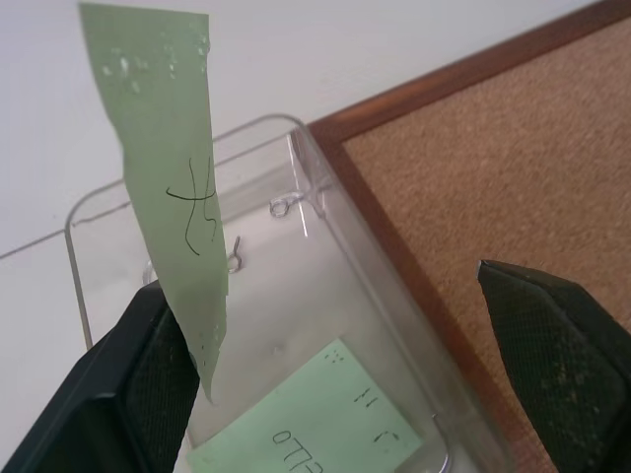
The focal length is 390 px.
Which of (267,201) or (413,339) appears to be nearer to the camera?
(413,339)

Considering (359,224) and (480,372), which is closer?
(480,372)

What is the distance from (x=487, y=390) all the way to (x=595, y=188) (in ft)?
0.346

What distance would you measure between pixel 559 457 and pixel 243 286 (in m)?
0.139

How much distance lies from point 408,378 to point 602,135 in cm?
15.0

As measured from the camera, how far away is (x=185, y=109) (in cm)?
7.3

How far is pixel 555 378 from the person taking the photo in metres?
0.070

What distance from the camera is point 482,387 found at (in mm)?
143

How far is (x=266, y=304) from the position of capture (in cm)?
17.8

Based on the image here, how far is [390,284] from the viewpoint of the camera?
164 mm

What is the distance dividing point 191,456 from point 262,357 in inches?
1.79

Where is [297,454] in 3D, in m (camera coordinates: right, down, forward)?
(-0.006, 0.081, 0.146)

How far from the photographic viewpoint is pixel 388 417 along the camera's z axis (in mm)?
147

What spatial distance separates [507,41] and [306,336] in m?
0.197

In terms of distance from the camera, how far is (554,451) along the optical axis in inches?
2.79

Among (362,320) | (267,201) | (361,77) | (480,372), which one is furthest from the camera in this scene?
(361,77)

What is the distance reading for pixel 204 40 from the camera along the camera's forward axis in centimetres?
7.5

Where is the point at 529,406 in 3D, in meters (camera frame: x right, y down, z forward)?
(0.044, 0.034, 0.079)

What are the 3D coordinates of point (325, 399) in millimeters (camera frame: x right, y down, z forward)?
(5, 64, 154)

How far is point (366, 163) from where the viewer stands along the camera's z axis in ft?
0.636

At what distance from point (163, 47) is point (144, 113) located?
0.012 metres

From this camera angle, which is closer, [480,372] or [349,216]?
[480,372]

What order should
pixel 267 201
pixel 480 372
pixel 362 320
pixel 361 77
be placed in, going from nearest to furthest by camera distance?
1. pixel 480 372
2. pixel 362 320
3. pixel 267 201
4. pixel 361 77
